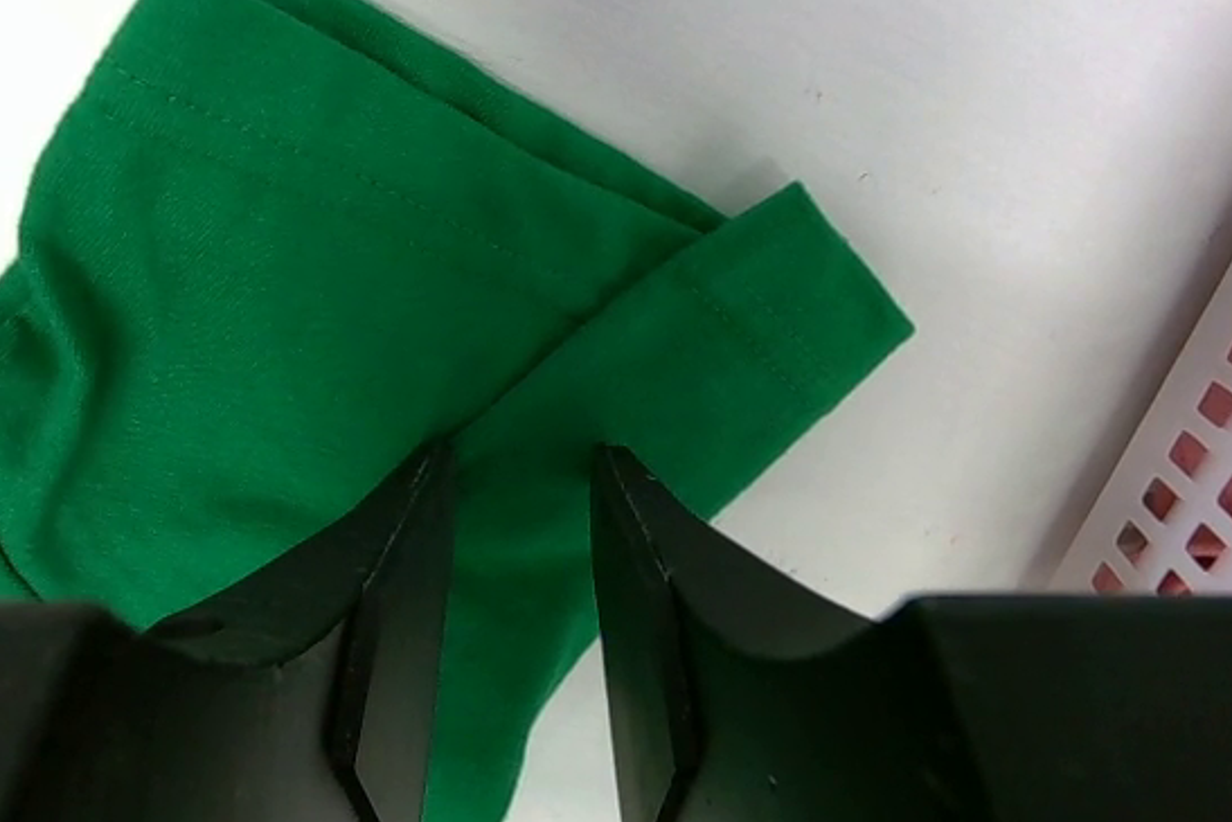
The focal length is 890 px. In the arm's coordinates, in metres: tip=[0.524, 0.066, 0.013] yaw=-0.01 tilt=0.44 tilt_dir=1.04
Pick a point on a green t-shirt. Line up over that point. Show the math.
Green t-shirt: at (314, 253)
Going straight down, the gripper lands at: (514, 445)
Error right in the picture ≈ -0.029 m
Error up in the picture ≈ 0.038 m
Picture right, in the arm's axes = (cos(yaw), sin(yaw)) = (cos(-0.01), sin(-0.01)) = (1.000, -0.010)
Picture up, in the arm's axes = (-sin(yaw), cos(yaw)) = (0.010, 1.000)
Move = error right × picture right + error up × picture up = -0.029 × (1.000, -0.010) + 0.038 × (0.010, 1.000) = (-0.029, 0.038) m
Goal = tip + move = (0.524, 0.066) + (-0.029, 0.038) = (0.495, 0.104) m
Distance to move = √((-0.029)² + 0.038²) = 0.048 m
Lined up before moving (within 0.02 m)? 0.048 ≥ 0.02, so no
